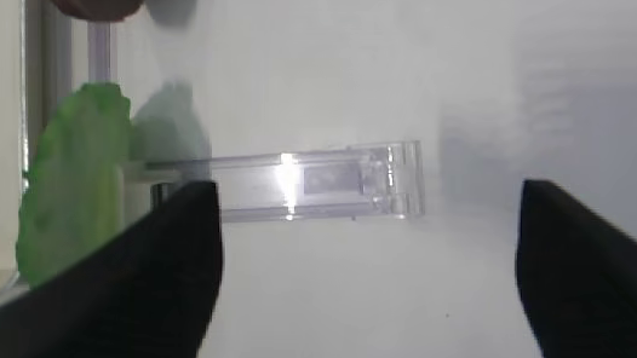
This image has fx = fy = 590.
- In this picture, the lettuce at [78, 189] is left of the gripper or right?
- Left.
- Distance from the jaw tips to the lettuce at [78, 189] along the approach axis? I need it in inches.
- 4.4 in.
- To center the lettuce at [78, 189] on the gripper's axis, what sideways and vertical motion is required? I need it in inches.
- 4.8 in to the left / 2.3 in down.
